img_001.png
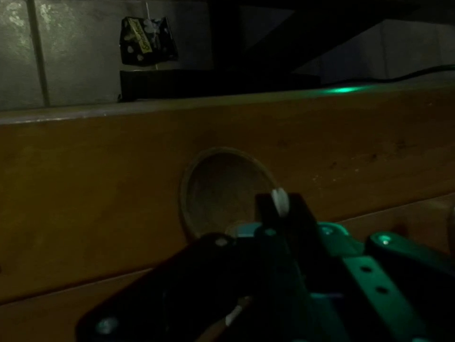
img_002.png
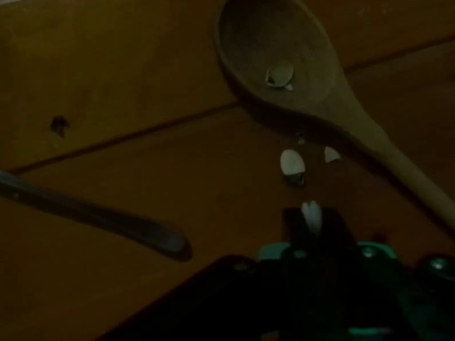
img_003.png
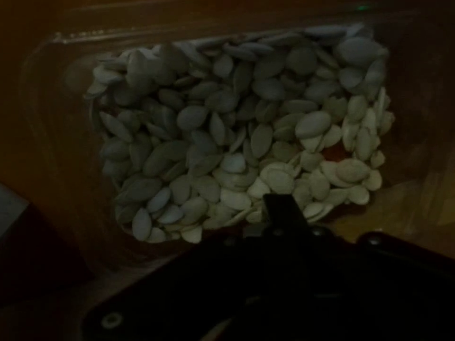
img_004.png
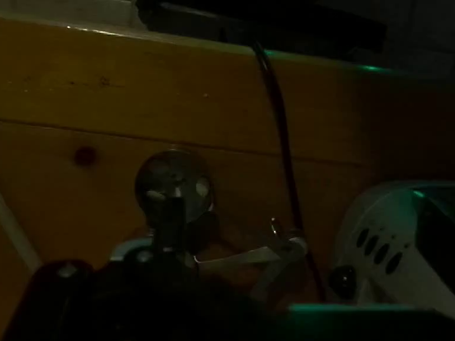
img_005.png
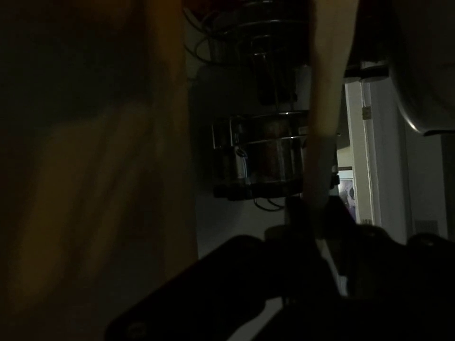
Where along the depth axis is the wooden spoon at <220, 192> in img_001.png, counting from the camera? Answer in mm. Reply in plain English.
The image puts the wooden spoon at <220, 192> in img_001.png at a depth of 186mm.
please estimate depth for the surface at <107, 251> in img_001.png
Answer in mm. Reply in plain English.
Seen from the camera, the surface at <107, 251> in img_001.png lies at a depth of 171mm.
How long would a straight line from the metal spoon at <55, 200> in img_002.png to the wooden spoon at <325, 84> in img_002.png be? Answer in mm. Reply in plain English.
A straight line from the metal spoon at <55, 200> in img_002.png to the wooden spoon at <325, 84> in img_002.png would be 155mm long.
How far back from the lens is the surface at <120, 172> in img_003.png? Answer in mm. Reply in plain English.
Looking through the camera, the surface at <120, 172> in img_003.png is about 183mm away.
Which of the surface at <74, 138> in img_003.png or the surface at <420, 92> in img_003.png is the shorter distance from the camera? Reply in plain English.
Comparing the surface at <74, 138> in img_003.png with the surface at <420, 92> in img_003.png, the nearer to the camera is the surface at <74, 138> in img_003.png.
